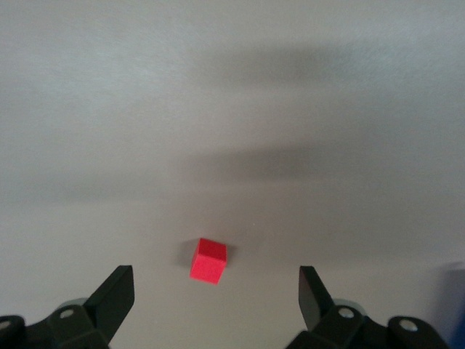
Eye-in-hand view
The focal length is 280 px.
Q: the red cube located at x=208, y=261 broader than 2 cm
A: Yep
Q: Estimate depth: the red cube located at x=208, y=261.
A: Approx. 32.0 cm
